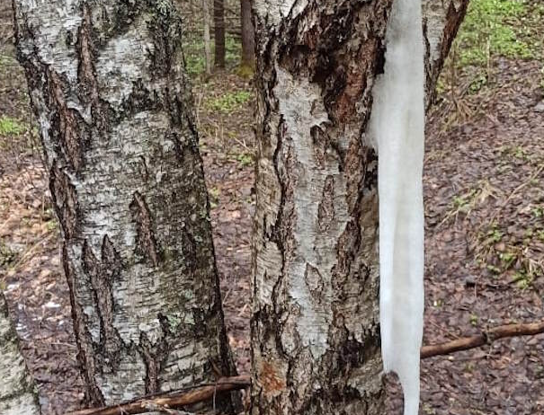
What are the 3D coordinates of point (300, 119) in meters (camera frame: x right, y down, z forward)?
(0.06, -0.19, 1.31)

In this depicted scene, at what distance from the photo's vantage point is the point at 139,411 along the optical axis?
5.33 ft

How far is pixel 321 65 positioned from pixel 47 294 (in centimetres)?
468

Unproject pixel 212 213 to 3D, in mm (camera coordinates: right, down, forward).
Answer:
(-625, 57, 6586)

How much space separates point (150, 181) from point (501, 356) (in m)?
3.47

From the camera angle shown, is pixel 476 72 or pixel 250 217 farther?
pixel 476 72

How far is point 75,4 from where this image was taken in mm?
1533

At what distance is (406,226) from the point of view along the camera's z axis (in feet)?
4.58

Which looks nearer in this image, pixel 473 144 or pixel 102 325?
pixel 102 325

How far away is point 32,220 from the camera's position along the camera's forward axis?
6350 millimetres

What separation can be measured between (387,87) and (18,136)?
7.25 m

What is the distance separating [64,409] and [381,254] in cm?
333

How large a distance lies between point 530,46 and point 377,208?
855 cm

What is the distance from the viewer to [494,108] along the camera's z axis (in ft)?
24.9

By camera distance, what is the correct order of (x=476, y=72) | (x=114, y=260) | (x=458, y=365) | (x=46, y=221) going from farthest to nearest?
(x=476, y=72), (x=46, y=221), (x=458, y=365), (x=114, y=260)

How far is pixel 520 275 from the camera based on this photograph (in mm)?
4834

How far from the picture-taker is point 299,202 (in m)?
1.38

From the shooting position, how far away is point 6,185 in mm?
6779

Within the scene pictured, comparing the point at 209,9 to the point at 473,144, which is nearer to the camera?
the point at 473,144

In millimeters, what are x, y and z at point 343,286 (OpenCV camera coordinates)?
(171, 186, 1435)

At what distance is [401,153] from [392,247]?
22 cm

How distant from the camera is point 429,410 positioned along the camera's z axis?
3.93m

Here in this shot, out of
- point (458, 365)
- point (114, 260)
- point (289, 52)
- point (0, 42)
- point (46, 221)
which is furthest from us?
point (0, 42)
